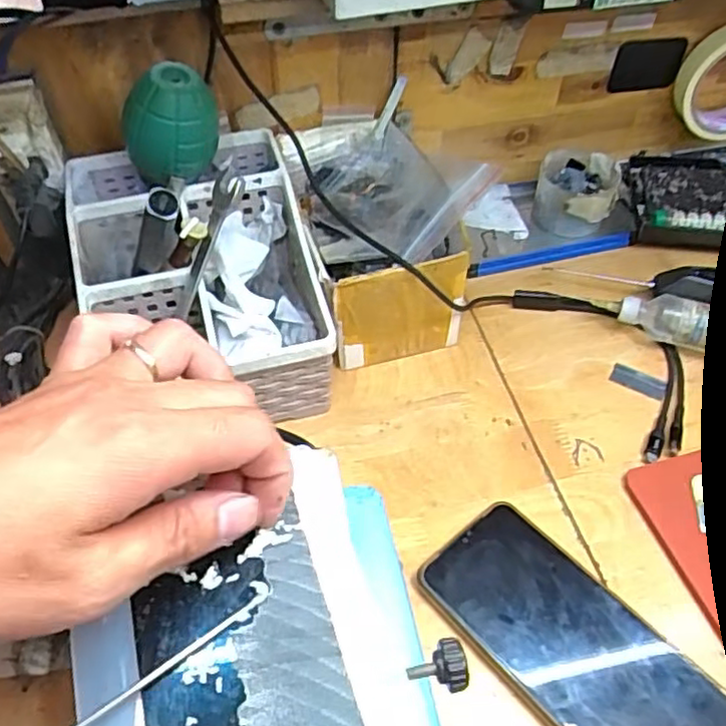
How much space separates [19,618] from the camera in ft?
0.654

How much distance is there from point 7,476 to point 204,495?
0.067 meters

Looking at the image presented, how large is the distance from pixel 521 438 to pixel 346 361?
0.135 m

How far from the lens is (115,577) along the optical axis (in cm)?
21.1

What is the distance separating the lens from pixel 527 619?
364mm

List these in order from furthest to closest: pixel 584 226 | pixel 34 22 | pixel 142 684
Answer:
pixel 584 226 → pixel 34 22 → pixel 142 684

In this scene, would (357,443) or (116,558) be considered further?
(357,443)

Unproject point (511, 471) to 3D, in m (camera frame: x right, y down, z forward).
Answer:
(0.096, 0.070, 0.434)

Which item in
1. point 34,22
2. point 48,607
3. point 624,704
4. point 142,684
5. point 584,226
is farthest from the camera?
point 584,226

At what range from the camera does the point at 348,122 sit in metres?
0.531

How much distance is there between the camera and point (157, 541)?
0.743 ft

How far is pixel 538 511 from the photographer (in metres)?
0.416

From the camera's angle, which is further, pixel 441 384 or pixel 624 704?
pixel 441 384

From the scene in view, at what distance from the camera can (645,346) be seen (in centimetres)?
49.4

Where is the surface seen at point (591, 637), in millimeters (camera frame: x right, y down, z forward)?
(121, 146, 358)

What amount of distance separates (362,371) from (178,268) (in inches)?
5.90

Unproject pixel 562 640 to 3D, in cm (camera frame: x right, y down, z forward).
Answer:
(10.6, 14.7, 35.7)

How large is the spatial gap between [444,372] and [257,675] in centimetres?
29.6

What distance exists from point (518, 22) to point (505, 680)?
442mm

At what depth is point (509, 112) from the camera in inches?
21.95

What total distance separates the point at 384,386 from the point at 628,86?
32.7 cm

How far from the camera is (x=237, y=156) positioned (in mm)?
521
